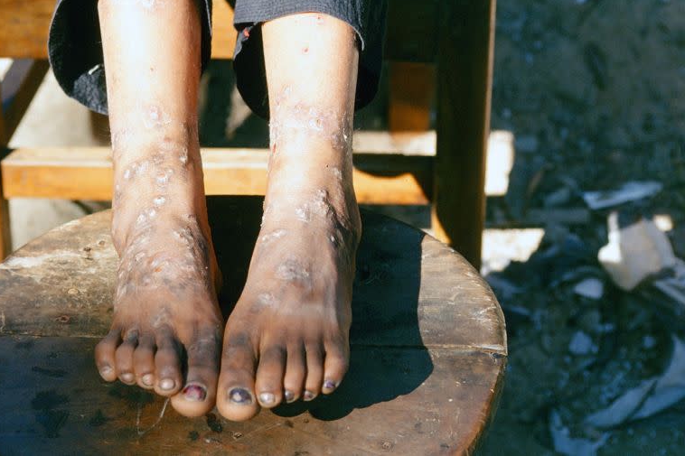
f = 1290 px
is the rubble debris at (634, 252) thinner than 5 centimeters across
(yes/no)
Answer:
no
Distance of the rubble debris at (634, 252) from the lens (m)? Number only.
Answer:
1.591
